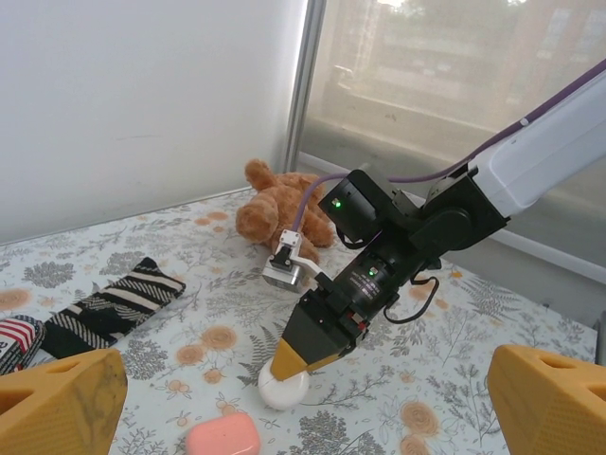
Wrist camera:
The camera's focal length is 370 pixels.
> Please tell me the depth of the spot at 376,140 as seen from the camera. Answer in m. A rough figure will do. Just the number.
0.89
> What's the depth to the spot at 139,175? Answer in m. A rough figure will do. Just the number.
0.71
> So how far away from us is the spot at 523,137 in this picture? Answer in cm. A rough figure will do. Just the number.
30
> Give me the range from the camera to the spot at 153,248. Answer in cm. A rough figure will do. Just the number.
59
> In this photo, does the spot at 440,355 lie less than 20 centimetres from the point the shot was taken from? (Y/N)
N
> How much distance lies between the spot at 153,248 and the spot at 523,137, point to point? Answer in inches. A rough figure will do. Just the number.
20
